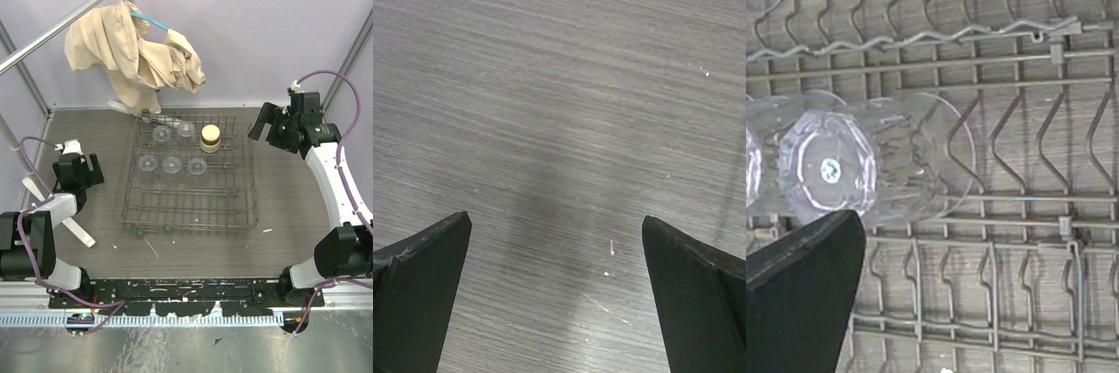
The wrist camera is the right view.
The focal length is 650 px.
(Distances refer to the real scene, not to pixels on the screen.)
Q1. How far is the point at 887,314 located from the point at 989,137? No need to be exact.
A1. 15 centimeters

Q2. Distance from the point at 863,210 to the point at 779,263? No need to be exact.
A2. 24 centimeters

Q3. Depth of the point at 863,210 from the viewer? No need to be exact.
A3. 36 centimeters

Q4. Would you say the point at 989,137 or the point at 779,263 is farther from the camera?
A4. the point at 989,137

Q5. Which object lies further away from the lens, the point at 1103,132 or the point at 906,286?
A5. the point at 906,286

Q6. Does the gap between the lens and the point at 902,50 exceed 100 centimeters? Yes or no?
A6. no

